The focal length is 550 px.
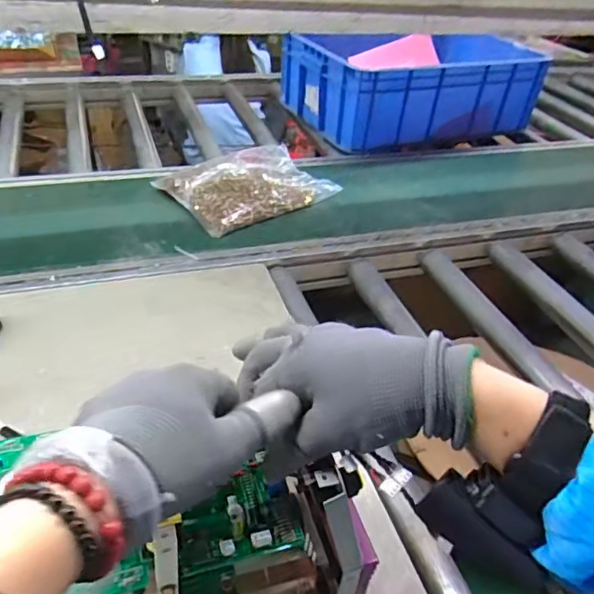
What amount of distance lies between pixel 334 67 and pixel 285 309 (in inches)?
27.83

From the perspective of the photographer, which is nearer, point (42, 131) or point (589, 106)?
point (589, 106)

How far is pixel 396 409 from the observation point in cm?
29.7

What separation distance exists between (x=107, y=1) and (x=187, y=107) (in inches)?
35.48

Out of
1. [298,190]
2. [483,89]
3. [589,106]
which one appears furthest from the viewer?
[589,106]

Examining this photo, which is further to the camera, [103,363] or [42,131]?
[42,131]

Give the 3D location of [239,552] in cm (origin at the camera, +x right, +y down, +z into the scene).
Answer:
(-3.5, 15.6, 33.7)

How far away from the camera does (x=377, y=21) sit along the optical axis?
0.767 metres

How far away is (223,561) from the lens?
33.3 centimetres

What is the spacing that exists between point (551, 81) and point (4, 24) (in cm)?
184.5

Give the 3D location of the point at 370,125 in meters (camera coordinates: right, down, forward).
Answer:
(0.170, -0.395, 1.269)

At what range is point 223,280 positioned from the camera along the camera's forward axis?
0.868m

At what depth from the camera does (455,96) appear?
4.372ft

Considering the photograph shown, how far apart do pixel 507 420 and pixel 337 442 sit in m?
0.093

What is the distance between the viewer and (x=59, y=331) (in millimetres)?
745

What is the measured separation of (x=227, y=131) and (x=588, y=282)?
157.5cm

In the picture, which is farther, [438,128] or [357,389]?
[438,128]

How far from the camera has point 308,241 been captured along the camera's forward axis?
97.0 cm

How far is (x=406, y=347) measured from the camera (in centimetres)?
30.3

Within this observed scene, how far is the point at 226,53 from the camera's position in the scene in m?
2.108

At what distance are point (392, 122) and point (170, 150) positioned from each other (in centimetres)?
155.5

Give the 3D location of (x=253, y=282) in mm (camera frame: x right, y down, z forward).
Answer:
(-68, -22, 869)

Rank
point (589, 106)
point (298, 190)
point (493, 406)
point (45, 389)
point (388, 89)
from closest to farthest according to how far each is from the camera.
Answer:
point (493, 406)
point (45, 389)
point (298, 190)
point (388, 89)
point (589, 106)
